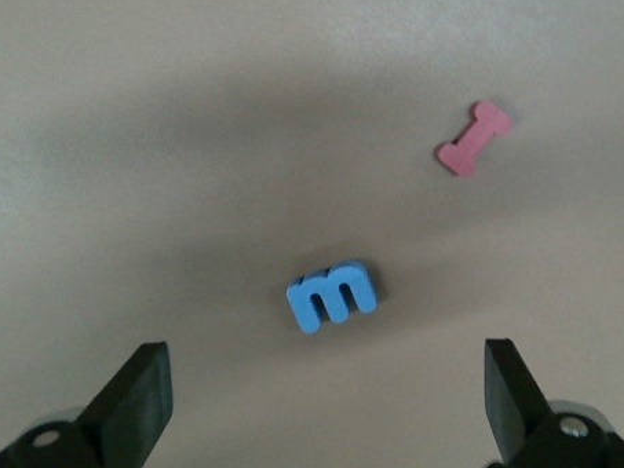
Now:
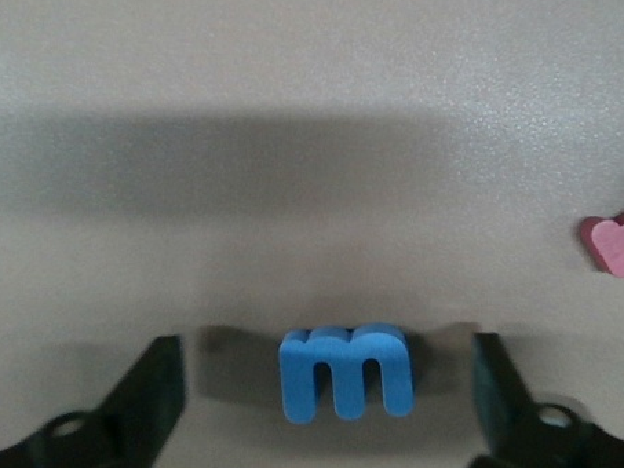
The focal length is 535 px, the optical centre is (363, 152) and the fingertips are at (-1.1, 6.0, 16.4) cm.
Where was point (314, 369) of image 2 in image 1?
[311, 299]
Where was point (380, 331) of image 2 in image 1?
[344, 265]
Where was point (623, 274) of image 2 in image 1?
[467, 174]
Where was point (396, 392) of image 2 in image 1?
[364, 299]
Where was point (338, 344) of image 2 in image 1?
[320, 280]
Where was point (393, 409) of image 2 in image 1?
[365, 308]
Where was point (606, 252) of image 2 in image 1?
[452, 164]
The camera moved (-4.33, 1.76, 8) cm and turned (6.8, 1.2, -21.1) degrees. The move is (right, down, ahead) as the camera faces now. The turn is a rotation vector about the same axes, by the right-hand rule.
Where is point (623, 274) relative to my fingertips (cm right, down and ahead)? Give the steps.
In image 1: (467, 174)
Lens distortion: small
Without the rotation = (467, 174) rotated by (-6.8, -1.2, 21.1) degrees = (430, 271)
Shift in x = 430 - 623 = -193 px
Pixels from centre = 430 - 363 = 67 px
Depth = (focal length * move right - pixels from centre * move ahead) / shift = (535 * (-4.33) - 67 * 8) / (-193) = (-2316.55 - 536) / (-193) = -2852.55 / (-193) = 14.8 cm
Right of the camera = (x - centre x) * depth / focal length = (623 - 363) * 14.8 / 535 = 7.2 cm
Down from the camera = (y - centre y) * depth / focal length = (274 - 152) * 14.8 / 535 = 3.4 cm
From the fingertips = (right, down, depth) - fingertips = (7.2, 3.4, 14.8) - (-1.1, 6.0, 16.4) = (8.3, -2.6, -1.6) cm
Between the fingers? no
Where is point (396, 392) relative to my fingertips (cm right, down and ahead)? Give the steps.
In image 1: (364, 299)
Lens distortion: small
Without the rotation = (364, 299) rotated by (-6.8, -1.2, 21.1) degrees = (286, 357)
Shift in x = 286 - 396 = -110 px
Pixels from centre = 286 - 363 = -77 px
Depth = (focal length * move right - pixels from centre * move ahead) / shift = (535 * (-4.33) - (-77) * 8) / (-110) = (-2316.55 - (-616)) / (-110) = -1700.55 / (-110) = 15.5 cm
Right of the camera = (x - centre x) * depth / focal length = (396 - 363) * 15.5 / 535 = 1.0 cm
Down from the camera = (y - centre y) * depth / focal length = (392 - 152) * 15.5 / 535 = 7.0 cm
From the fingertips = (right, down, depth) - fingertips = (1.0, 7.0, 15.5) - (-1.1, 6.0, 16.4) = (2.1, 1.0, -0.9) cm
Between the fingers? yes
